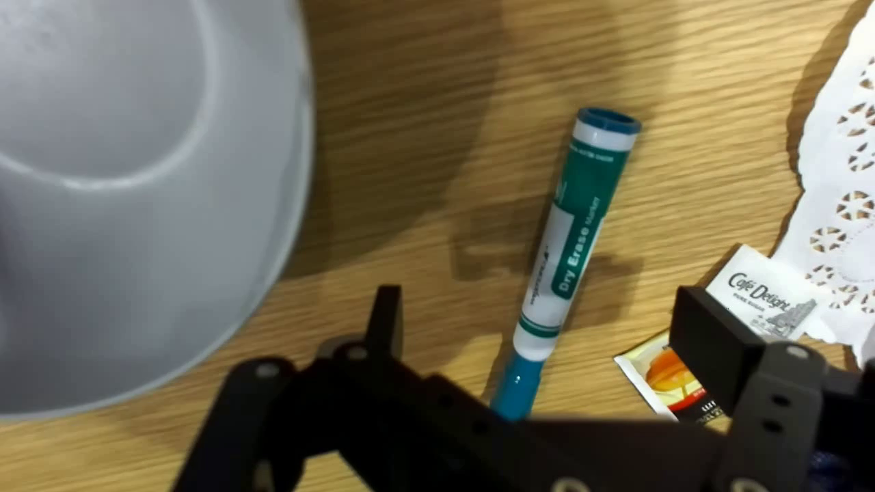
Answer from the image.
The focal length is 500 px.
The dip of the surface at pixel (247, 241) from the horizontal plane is 66 deg.
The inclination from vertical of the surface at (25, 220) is 52 deg.
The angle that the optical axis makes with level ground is 61 deg.
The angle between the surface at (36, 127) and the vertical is 86 deg.
